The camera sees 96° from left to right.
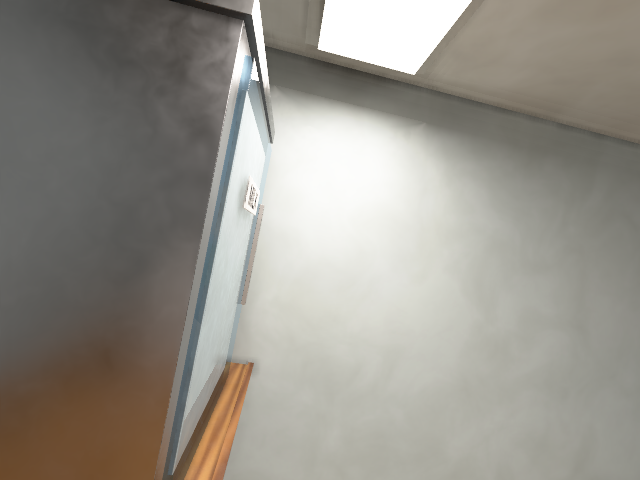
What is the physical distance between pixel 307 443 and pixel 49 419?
1.42 m

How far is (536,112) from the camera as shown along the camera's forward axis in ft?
5.73

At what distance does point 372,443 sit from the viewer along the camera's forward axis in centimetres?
169.7

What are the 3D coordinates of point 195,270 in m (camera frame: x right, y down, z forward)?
(-0.266, 0.065, 0.618)

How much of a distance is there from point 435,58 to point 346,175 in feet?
2.31

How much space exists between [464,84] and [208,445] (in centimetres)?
205.8

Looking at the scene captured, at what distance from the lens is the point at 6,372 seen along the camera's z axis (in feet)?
1.90

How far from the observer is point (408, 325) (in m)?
1.71

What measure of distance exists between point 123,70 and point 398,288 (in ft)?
5.07

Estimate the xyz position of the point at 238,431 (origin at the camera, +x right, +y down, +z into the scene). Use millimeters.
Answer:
(-454, 1066, 1611)

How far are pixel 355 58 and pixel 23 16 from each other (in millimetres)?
1227

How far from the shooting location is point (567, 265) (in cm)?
182.7

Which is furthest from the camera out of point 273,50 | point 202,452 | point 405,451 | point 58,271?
point 405,451

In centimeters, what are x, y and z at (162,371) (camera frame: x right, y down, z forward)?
(-33.2, 27.8, 61.1)

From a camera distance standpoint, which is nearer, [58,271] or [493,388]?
[58,271]

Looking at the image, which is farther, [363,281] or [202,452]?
[363,281]

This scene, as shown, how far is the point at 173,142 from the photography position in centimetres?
60.9

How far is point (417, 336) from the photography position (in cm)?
172.1

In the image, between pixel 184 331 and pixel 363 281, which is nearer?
pixel 184 331

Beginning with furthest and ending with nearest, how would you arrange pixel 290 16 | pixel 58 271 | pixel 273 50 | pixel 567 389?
pixel 567 389, pixel 273 50, pixel 290 16, pixel 58 271

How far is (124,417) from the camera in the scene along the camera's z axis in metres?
0.60

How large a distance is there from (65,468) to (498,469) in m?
2.23

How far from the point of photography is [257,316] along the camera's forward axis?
1616 mm
